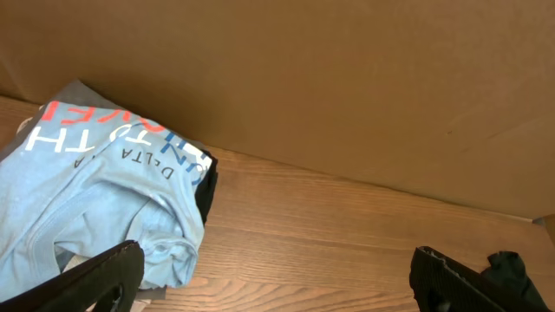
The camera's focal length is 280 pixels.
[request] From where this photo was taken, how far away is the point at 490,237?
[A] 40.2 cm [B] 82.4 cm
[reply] B
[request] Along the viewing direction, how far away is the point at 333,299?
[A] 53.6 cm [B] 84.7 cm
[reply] A
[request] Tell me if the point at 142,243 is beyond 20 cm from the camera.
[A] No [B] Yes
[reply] B
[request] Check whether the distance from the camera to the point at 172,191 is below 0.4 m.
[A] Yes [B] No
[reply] A
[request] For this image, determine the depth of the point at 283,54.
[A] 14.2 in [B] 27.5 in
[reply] A
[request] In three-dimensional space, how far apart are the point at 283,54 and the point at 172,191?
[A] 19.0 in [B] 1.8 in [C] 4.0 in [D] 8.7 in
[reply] D
